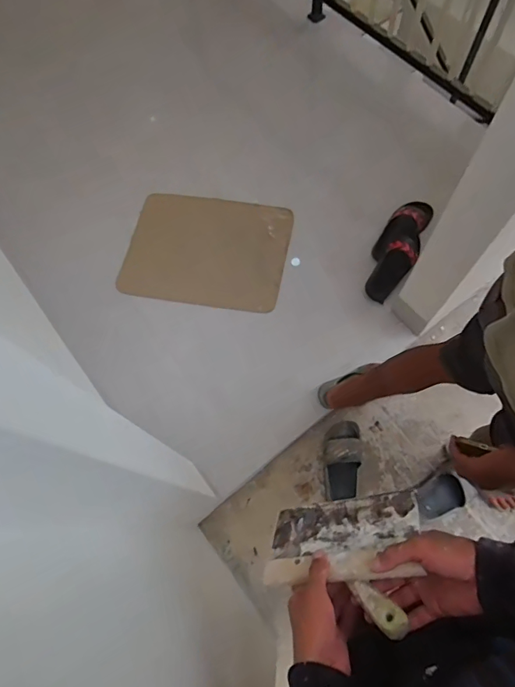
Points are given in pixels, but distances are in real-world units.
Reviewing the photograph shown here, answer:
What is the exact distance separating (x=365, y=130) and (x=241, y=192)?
0.636 metres

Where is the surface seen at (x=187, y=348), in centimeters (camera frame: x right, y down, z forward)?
(-24.5, 1.7, 157.5)

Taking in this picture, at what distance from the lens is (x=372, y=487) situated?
1.350m

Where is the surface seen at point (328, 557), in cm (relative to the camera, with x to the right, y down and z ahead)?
(8.5, 25.7, 54.0)

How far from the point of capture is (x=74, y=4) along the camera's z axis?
84.33 inches

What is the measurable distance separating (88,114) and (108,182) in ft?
1.049

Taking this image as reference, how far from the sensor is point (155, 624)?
1.875 feet

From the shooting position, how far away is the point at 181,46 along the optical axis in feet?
7.376

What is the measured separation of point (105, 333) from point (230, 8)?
1.884m

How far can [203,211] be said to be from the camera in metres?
1.610

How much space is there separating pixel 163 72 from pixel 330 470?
2.063 metres

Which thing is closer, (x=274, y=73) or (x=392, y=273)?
(x=392, y=273)

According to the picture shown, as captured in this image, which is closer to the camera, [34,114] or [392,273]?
[392,273]

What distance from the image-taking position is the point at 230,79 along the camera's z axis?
2370 mm

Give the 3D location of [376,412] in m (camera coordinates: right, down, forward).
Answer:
(0.383, 0.223, 1.448)

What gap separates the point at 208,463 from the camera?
1530 mm

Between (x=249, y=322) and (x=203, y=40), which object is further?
(x=203, y=40)

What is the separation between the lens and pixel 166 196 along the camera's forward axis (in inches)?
64.09

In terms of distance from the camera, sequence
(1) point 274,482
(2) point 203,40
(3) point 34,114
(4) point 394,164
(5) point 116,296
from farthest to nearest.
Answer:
(2) point 203,40
(3) point 34,114
(4) point 394,164
(5) point 116,296
(1) point 274,482

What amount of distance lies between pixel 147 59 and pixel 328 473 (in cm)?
210.5

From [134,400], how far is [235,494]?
18.08 inches

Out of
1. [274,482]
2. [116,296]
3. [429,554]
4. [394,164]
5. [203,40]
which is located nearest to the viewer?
[429,554]

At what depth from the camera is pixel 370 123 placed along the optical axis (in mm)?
2048
